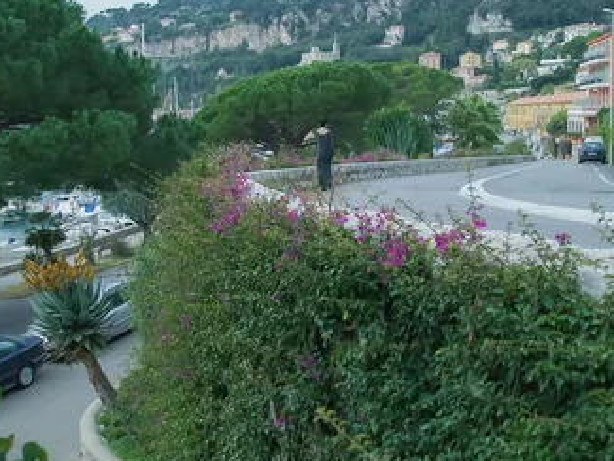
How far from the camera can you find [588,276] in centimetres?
447

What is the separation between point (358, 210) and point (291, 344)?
1231 millimetres

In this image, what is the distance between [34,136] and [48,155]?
60cm

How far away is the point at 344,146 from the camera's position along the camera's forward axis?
39.8 m

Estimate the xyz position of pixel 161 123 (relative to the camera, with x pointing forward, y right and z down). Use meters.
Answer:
(26.67, -4.64, -3.44)

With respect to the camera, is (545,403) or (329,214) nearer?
(545,403)

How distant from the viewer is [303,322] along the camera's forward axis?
641 cm

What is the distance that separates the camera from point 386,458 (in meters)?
5.03

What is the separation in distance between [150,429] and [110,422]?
2428 millimetres

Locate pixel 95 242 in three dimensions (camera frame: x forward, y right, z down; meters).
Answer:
(37.30, -9.30, 0.52)

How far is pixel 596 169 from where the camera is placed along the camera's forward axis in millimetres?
31763

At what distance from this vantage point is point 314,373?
20.4 ft

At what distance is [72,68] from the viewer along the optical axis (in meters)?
24.1

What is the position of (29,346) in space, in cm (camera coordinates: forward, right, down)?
(2027, -654, 274)

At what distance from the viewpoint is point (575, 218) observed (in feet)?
37.5

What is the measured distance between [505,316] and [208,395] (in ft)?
14.5

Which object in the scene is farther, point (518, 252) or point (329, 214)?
point (329, 214)

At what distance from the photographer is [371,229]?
19.6ft

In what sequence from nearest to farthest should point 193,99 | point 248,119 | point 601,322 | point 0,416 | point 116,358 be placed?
point 601,322 < point 0,416 < point 116,358 < point 248,119 < point 193,99

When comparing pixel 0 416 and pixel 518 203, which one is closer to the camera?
pixel 518 203

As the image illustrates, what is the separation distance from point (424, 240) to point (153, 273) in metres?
6.28

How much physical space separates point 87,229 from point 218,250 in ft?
138

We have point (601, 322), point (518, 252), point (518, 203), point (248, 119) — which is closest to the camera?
point (601, 322)
